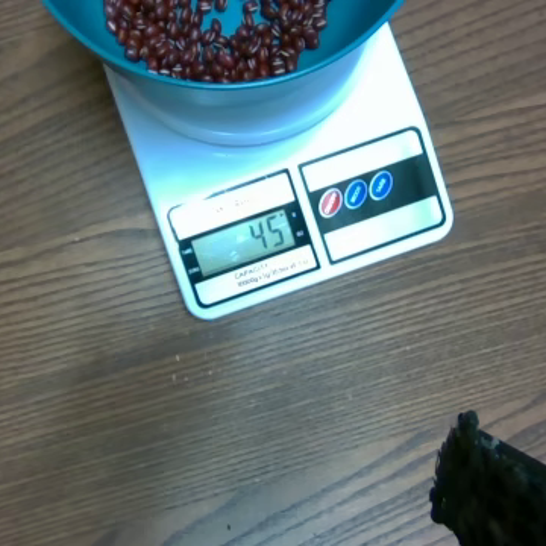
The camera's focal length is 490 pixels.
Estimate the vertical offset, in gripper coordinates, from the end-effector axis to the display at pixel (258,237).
25mm down.
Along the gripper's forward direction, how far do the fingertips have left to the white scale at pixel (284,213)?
~177mm.
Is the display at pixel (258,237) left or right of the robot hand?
Right.
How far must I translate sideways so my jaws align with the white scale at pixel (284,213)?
37mm right.
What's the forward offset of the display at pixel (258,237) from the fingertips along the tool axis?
~171mm.
